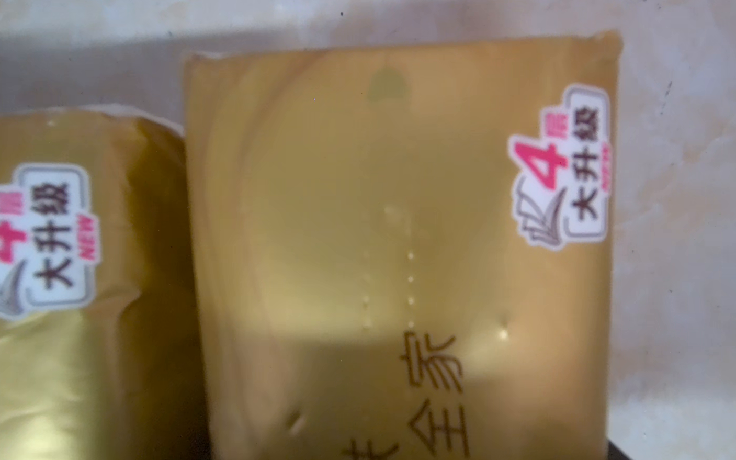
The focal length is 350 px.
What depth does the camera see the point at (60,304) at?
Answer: The point at (60,304) sits about 70 millimetres away.
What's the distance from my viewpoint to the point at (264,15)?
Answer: Approximately 145 millimetres.
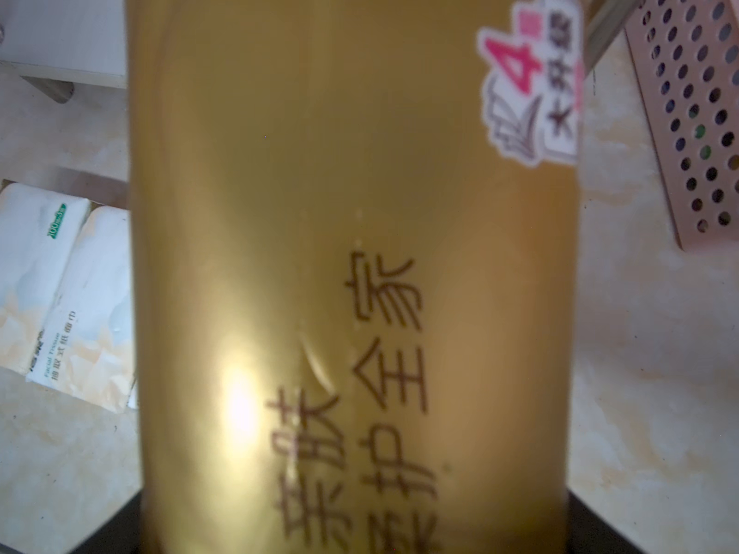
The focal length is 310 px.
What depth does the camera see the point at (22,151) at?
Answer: The point at (22,151) sits about 302 millimetres away.
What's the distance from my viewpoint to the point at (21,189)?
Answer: Approximately 234 millimetres.
